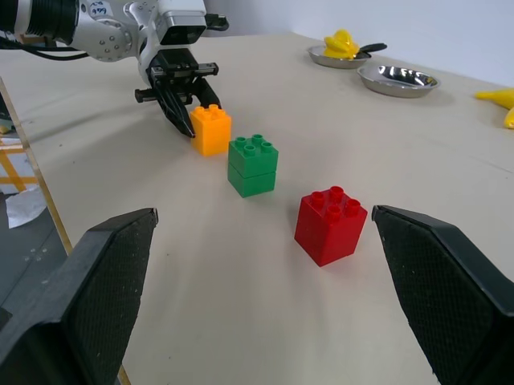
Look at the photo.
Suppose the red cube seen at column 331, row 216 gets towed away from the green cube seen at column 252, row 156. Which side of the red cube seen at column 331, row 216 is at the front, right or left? right
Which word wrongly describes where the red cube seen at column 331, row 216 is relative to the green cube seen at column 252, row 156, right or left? left
